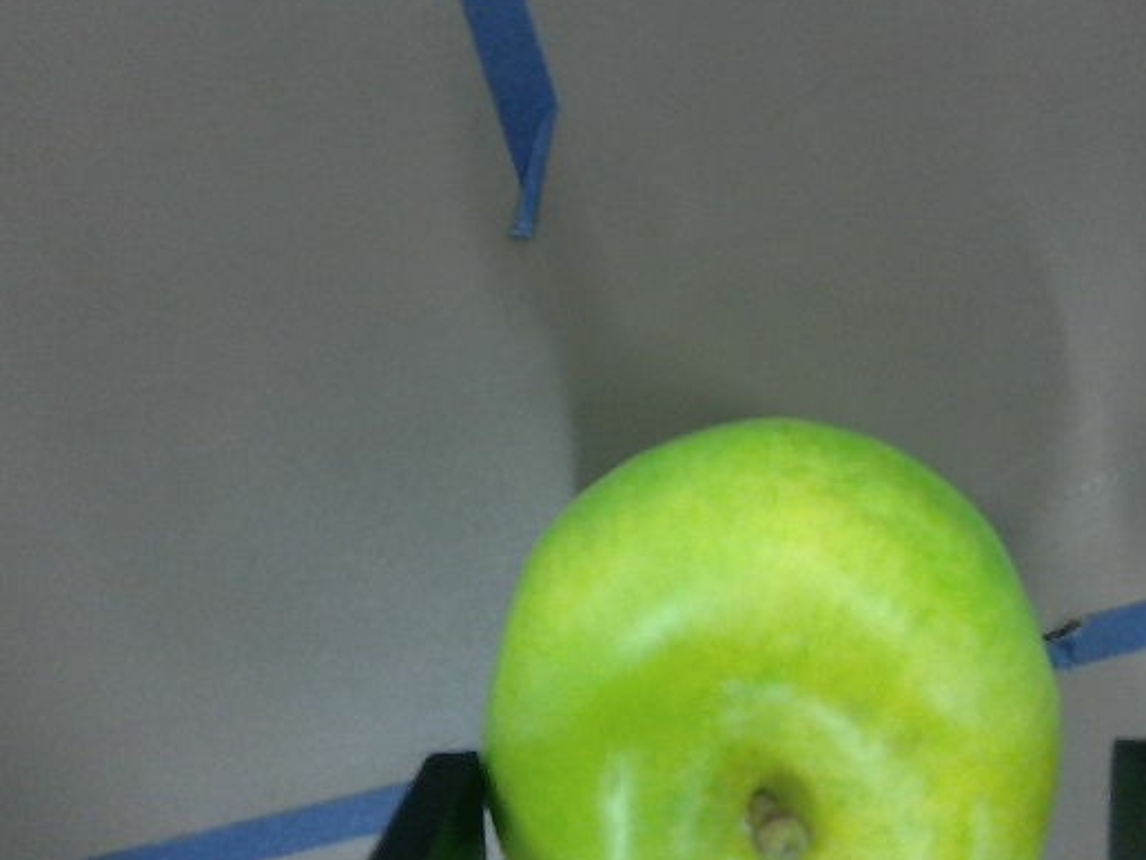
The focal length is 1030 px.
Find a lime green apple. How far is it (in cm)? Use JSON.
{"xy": [776, 701], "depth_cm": 12.5}
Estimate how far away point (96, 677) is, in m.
0.20
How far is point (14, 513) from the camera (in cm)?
18.9
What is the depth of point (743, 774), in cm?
12.7
